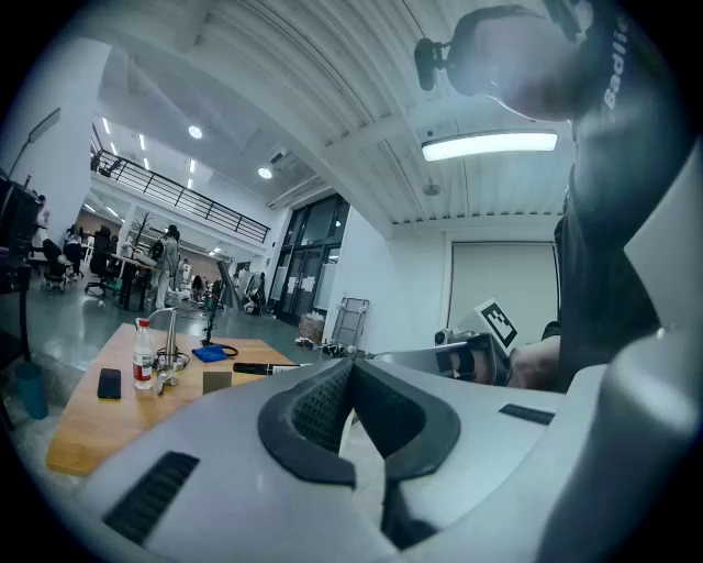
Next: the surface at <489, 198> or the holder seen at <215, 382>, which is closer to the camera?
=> The holder seen at <215, 382>
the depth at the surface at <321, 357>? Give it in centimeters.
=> 267.1 cm
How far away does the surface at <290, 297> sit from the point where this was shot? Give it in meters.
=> 4.609 m
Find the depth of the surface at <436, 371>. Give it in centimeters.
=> 14.8 cm
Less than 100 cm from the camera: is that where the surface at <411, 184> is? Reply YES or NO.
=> NO
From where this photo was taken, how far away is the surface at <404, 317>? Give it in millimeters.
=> 2677 mm
